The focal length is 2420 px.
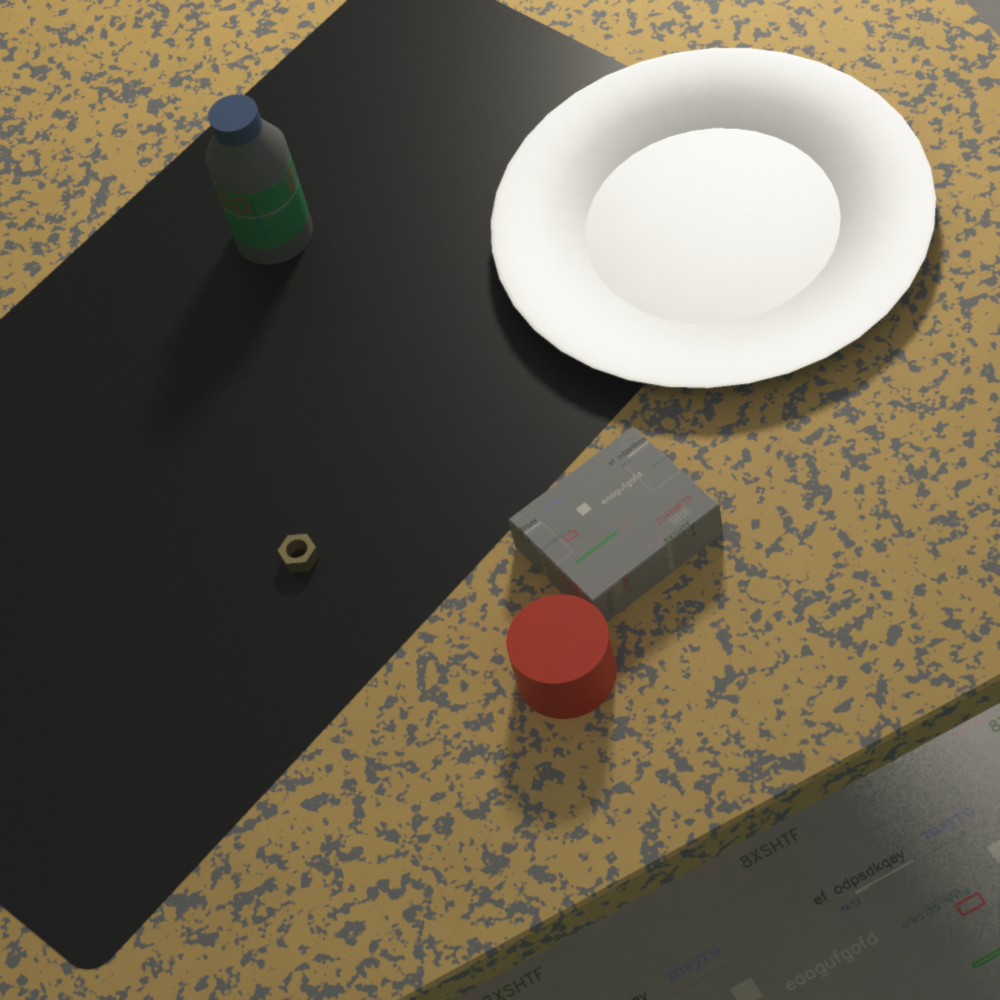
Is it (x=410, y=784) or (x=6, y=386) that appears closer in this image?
(x=410, y=784)

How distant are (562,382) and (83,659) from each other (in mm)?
322

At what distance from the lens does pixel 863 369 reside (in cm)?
140.3

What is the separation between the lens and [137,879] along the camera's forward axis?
4.218ft

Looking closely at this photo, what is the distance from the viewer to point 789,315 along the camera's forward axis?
1423mm

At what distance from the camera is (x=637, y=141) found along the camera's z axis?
4.989 ft

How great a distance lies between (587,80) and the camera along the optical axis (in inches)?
61.61

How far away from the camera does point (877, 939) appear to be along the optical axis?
6.237 ft

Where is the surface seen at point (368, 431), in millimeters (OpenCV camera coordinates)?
(-78, -41, 1431)

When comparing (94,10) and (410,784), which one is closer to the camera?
(410,784)

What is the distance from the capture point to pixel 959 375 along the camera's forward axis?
1.391 metres

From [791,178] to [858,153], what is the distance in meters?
0.043

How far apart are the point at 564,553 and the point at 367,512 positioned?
0.441 feet

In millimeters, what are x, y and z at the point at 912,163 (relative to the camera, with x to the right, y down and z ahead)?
(250, -204, 1464)

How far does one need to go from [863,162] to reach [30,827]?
0.634m

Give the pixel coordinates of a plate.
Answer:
(713, 217)

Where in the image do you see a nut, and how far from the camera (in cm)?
(295, 545), 138.7 cm

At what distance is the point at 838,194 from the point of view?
147.4cm

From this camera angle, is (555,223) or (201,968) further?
(555,223)
